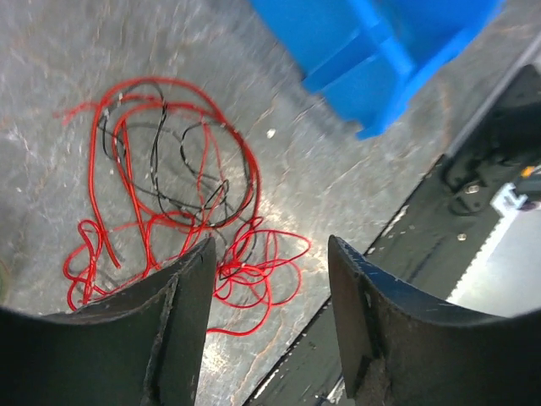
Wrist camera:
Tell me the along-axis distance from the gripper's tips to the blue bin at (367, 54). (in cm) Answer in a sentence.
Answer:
The approach depth from the fingertips to the blue bin at (367, 54) is about 13.6cm.
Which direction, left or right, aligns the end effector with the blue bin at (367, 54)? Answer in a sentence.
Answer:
To reach the blue bin at (367, 54), the hand has to go right.
